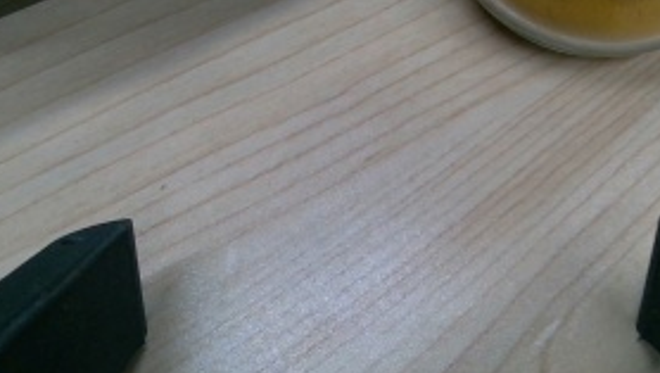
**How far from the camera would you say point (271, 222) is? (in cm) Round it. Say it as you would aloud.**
eleven centimetres

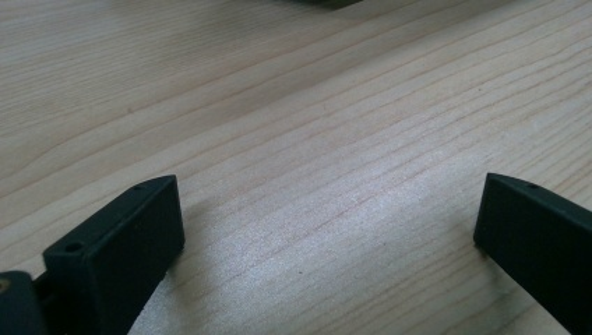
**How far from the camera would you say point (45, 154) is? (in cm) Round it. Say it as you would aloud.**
fourteen centimetres

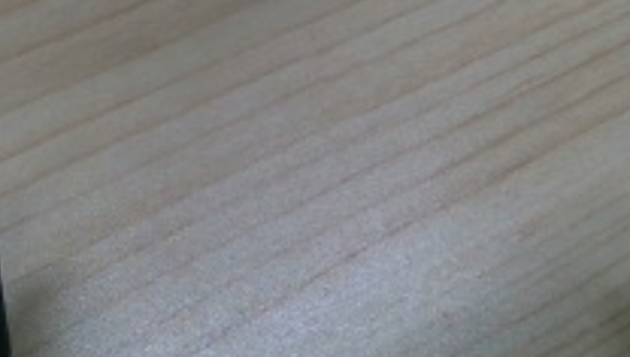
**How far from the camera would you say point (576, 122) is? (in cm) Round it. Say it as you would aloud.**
fourteen centimetres

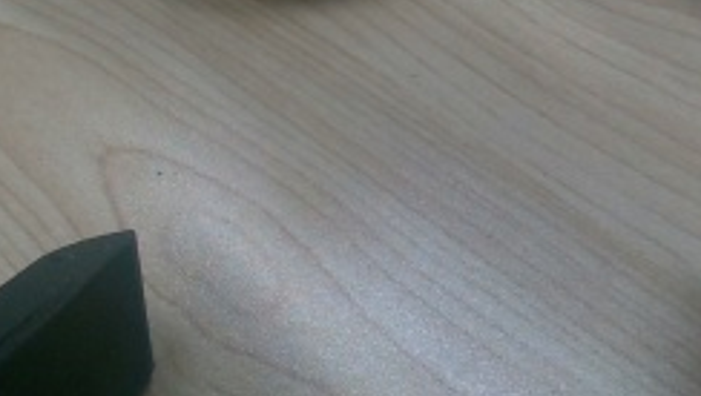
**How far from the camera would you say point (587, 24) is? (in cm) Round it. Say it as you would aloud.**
eleven centimetres

